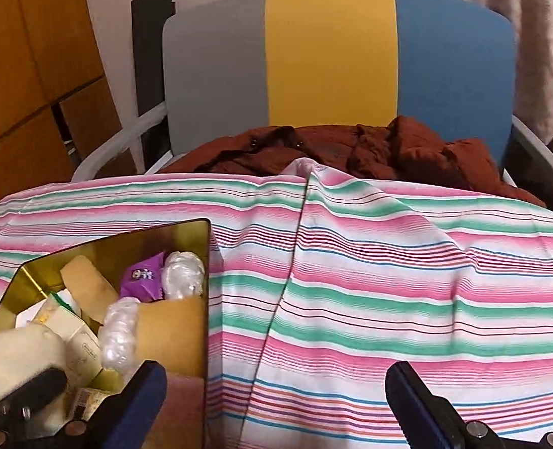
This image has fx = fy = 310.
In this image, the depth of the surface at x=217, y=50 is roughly 87.1 centimetres.
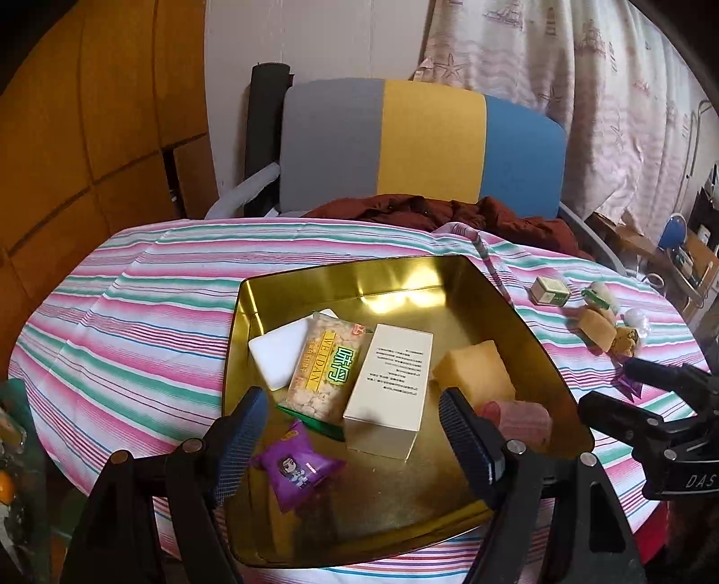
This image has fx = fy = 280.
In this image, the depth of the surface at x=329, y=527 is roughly 16.0 centimetres.
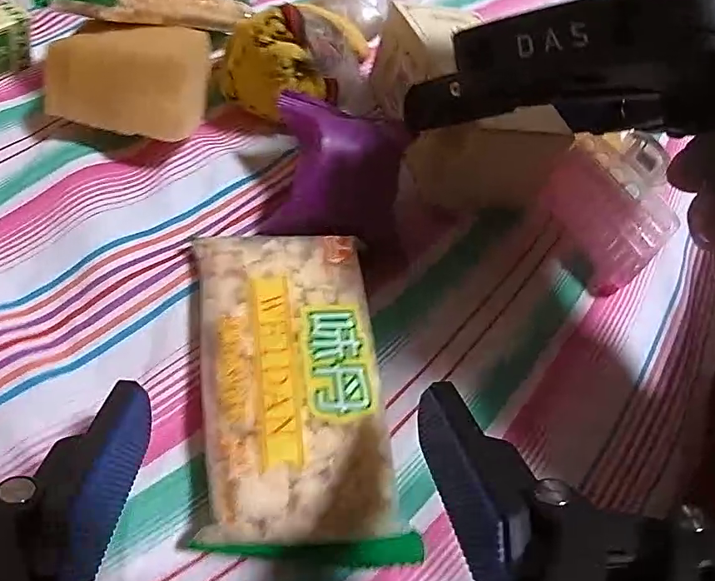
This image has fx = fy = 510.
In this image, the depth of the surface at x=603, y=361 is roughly 20.0 centimetres.
